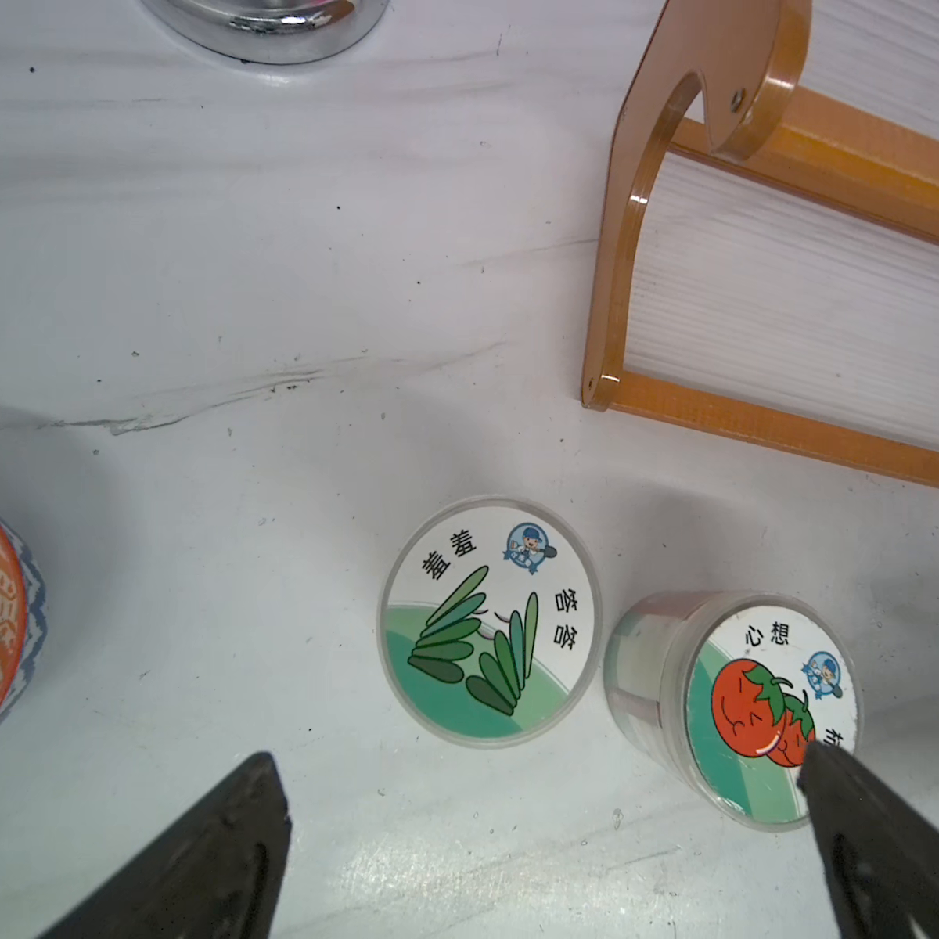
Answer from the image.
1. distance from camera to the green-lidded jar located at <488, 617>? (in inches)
7.2 in.
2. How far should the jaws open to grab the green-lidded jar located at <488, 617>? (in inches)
3.1 in.
